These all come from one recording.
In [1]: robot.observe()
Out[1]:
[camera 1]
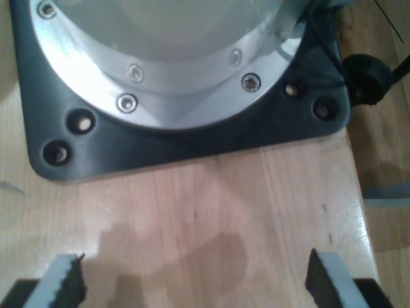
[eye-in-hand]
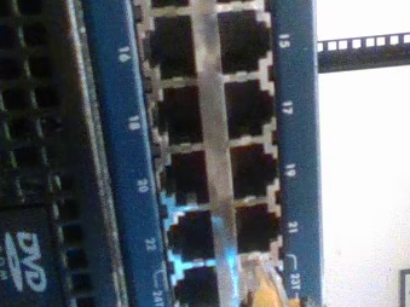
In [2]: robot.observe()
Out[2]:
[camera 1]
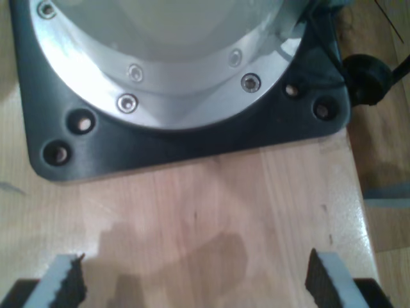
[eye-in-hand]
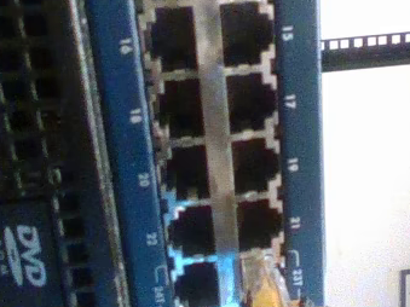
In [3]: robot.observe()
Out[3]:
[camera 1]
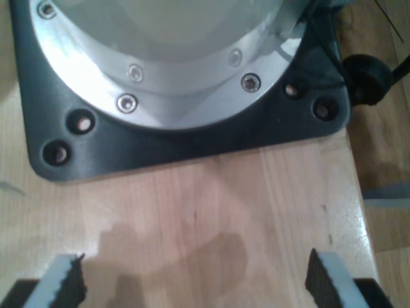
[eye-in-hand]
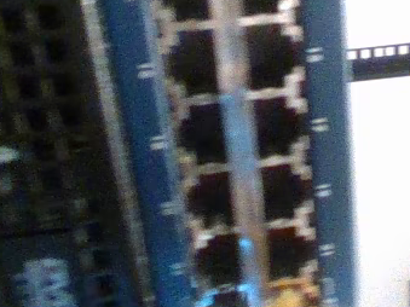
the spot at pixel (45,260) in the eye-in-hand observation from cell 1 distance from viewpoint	0.150 m
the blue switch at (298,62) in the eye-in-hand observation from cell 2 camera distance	0.146 m
